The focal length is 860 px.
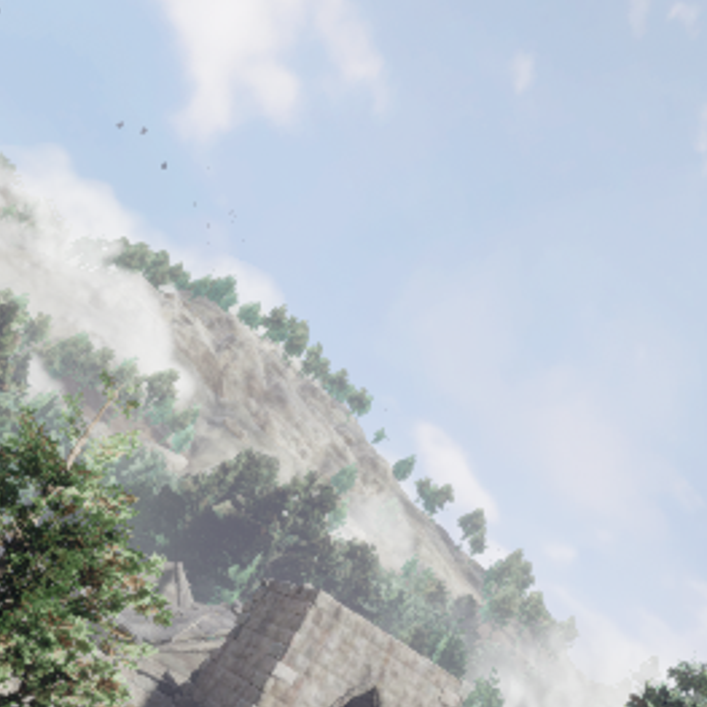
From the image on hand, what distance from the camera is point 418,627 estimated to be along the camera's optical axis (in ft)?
218

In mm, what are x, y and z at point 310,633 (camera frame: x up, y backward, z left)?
(-7789, -24443, 975)

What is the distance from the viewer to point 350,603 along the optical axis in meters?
77.0

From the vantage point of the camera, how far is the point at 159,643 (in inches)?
1321

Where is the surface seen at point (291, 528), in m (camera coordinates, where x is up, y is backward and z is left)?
(-12.25, -61.38, 3.76)

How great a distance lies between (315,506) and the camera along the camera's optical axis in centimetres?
6185

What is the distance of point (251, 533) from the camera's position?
6122 cm

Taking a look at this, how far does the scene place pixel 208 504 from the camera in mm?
62761

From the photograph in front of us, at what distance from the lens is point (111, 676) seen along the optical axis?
1266 centimetres

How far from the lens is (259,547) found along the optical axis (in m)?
60.7

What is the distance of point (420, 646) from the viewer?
65.5 metres
